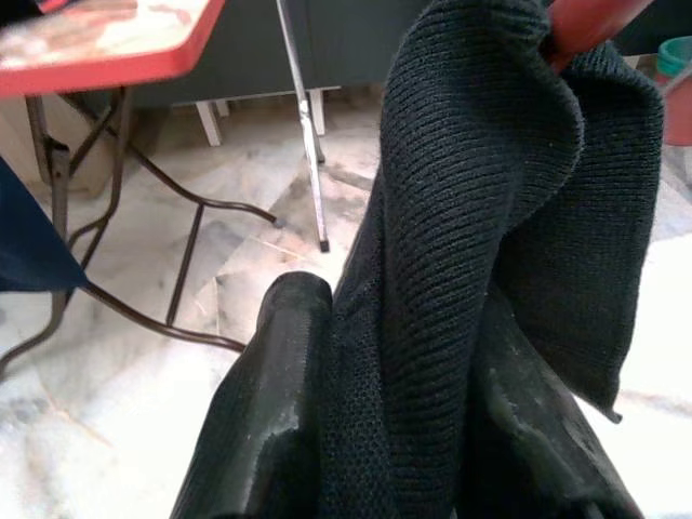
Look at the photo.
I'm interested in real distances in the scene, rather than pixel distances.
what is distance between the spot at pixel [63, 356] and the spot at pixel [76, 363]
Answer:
About 4cm.
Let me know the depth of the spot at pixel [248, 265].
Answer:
About 110cm.
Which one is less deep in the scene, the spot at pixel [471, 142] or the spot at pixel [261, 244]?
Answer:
The spot at pixel [471, 142].
